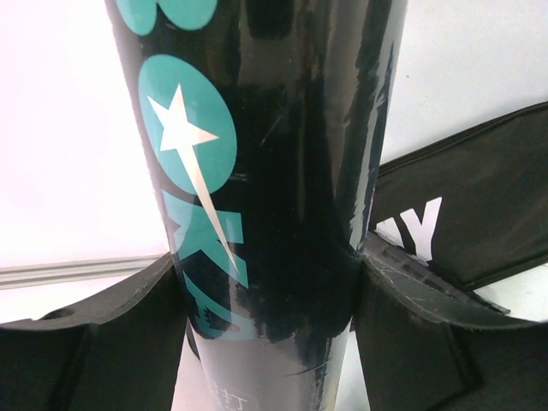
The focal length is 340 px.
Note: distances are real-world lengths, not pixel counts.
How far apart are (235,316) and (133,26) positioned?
78mm

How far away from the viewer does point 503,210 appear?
244 millimetres

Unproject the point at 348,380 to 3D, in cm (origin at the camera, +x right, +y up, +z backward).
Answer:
(8.1, -19.5, -37.6)

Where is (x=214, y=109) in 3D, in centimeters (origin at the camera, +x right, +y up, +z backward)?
(-1.2, 2.0, -6.6)

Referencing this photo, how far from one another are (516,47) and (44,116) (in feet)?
2.189

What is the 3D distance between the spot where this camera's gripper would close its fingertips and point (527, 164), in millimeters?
200

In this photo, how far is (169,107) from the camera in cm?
6.9

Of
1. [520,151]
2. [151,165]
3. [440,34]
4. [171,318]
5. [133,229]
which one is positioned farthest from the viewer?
[133,229]

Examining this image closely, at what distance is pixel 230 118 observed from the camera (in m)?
0.067

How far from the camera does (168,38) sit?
61 millimetres

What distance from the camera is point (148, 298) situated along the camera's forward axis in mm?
87

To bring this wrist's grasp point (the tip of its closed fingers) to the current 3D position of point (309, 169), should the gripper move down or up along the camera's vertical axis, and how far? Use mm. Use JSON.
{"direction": "up", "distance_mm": 26}

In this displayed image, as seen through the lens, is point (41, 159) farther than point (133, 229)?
No

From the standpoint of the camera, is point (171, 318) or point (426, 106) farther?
point (426, 106)

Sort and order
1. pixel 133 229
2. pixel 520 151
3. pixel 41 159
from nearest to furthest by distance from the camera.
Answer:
pixel 520 151 < pixel 41 159 < pixel 133 229

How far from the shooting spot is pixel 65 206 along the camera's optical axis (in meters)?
0.663

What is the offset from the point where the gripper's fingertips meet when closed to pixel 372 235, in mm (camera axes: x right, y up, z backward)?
(97, -9, -183)

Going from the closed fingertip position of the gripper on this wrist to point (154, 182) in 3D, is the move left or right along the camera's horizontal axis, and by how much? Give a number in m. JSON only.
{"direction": "left", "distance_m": 0.031}

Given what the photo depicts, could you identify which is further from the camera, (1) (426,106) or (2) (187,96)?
(1) (426,106)

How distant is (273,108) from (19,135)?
674 mm

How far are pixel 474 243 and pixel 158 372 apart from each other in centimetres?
25.3

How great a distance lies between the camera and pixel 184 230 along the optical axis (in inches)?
3.50

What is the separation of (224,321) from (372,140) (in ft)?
0.224

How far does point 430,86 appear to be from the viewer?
0.990 feet

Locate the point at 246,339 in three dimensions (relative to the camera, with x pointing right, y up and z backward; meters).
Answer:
(-0.010, -0.042, -0.106)

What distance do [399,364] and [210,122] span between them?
0.073 metres

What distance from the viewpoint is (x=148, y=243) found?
0.812m
